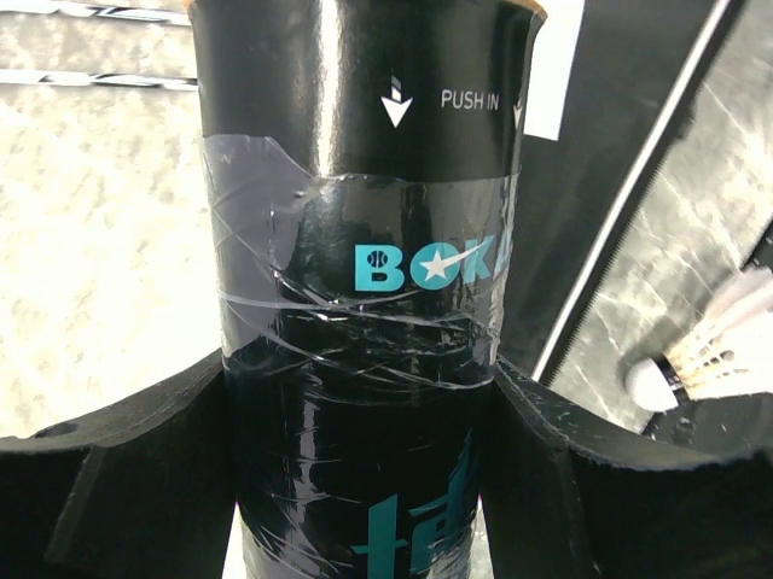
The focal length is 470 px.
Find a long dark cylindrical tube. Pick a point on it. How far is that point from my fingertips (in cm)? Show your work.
Where the fingertips would meet: pixel (365, 348), depth ≈ 14.9 cm
Long dark cylindrical tube: pixel (364, 121), depth ≈ 6.9 cm
Forward = object depth - fingertip depth = 6.9 - 14.9 = -8.0 cm
Right of the fingertips ≈ 0.3 cm
Down from the fingertips ≈ -4.3 cm
Total distance = √(forward² + right² + down²) = √((-8.0)² + 0.3² + (-4.3)²) = 9.1 cm
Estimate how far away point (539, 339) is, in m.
0.230
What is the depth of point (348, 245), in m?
0.075
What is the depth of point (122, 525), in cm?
6.7
